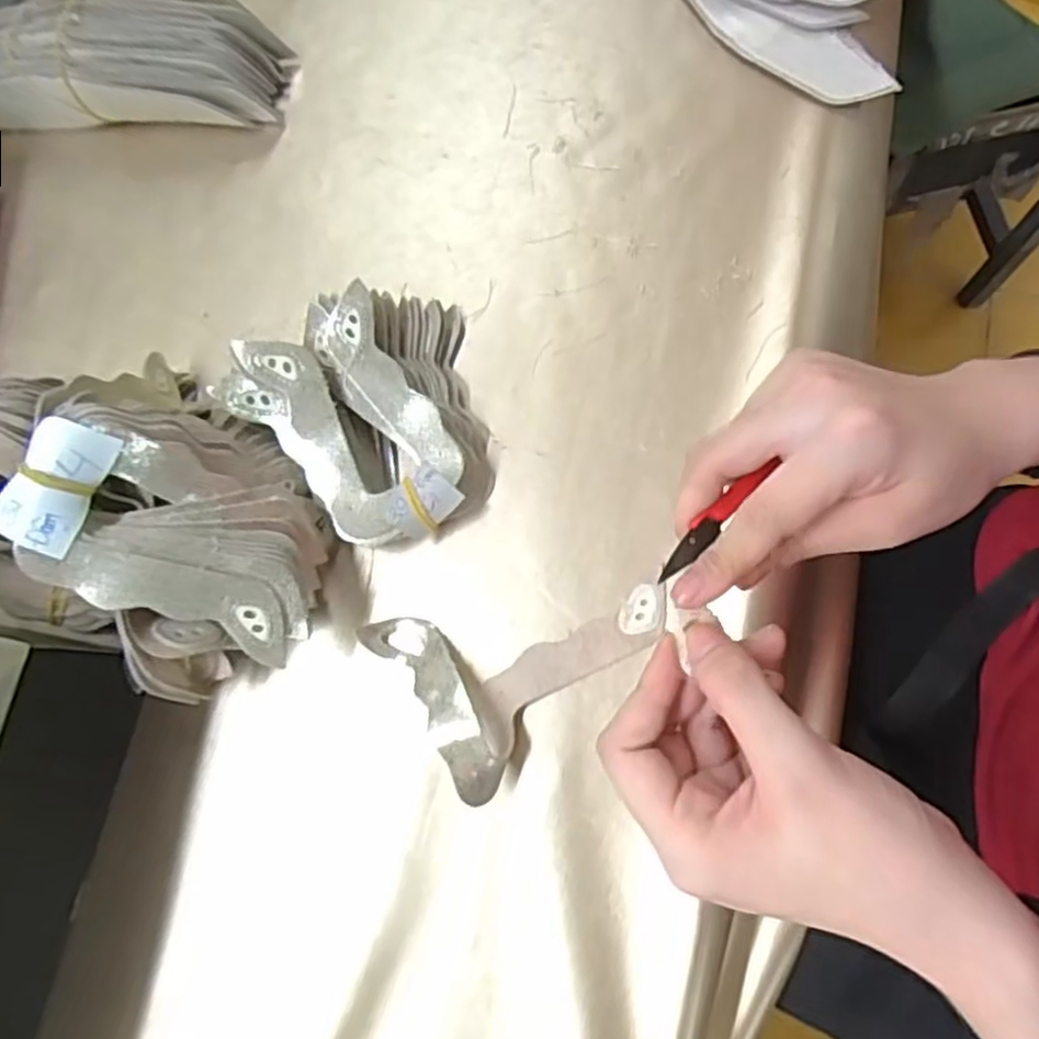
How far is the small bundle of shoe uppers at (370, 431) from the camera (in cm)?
40.4
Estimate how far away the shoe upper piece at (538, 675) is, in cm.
37.2
